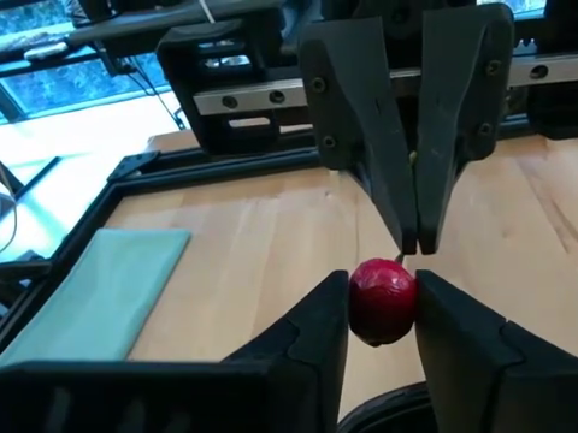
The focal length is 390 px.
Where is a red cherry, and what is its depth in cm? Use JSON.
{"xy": [383, 284], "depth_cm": 9.7}
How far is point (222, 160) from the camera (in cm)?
53.9
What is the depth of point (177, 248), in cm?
42.7
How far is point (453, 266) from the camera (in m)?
0.353
